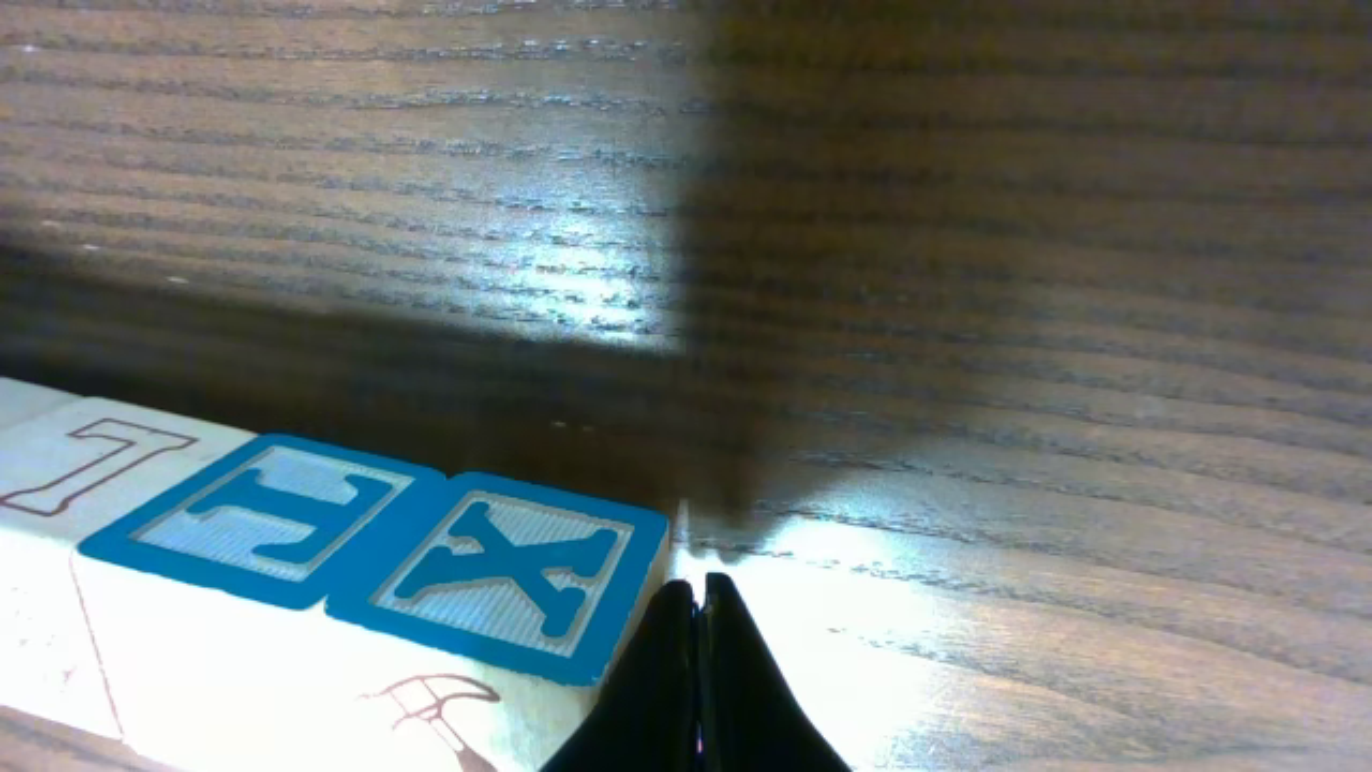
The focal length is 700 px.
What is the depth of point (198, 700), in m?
0.09
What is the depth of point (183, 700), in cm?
9.2
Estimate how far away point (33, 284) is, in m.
0.11
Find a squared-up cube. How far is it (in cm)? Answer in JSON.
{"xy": [479, 569], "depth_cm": 8.8}
